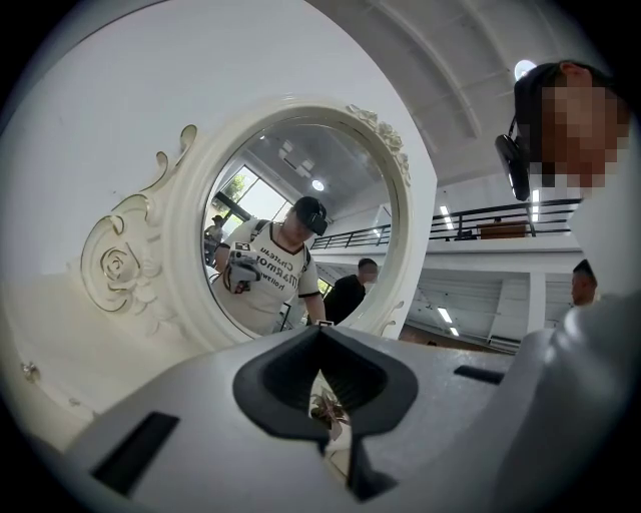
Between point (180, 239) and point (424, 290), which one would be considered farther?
point (424, 290)

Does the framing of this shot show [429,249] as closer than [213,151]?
No

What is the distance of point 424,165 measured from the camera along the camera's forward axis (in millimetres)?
627

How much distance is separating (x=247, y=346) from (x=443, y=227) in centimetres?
372.9

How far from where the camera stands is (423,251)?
22.81 inches

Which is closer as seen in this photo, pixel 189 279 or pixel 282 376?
pixel 282 376

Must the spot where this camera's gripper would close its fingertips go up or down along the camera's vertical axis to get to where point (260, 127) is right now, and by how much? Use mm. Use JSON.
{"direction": "up", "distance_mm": 279}

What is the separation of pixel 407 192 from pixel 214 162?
486 millimetres

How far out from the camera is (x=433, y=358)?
52 millimetres

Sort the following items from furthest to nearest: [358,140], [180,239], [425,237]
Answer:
[425,237] → [358,140] → [180,239]

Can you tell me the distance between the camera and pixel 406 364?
0.053m

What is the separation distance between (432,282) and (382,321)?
3669 millimetres

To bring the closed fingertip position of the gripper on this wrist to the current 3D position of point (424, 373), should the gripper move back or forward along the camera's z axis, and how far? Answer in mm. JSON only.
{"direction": "back", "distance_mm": 66}

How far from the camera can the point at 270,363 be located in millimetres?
60

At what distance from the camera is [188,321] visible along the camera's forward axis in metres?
0.150

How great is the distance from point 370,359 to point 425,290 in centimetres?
443.0

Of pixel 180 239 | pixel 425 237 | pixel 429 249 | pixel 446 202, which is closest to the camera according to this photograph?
pixel 180 239

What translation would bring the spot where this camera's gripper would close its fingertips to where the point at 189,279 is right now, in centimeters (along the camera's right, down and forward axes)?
(-18.2, -1.8, 5.1)

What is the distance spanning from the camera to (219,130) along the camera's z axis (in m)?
0.166

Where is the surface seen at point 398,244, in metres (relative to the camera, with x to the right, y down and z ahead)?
(0.233, -0.023, 0.421)

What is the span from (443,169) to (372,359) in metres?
4.977

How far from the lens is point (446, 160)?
2922 millimetres

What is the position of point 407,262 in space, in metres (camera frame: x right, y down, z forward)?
(0.250, 0.027, 0.398)

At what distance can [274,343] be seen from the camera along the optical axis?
3.06 inches

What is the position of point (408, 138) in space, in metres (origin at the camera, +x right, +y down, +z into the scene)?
(0.399, -0.520, 0.528)

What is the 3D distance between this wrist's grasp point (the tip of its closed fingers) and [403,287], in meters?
0.364

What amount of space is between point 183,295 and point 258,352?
0.170m
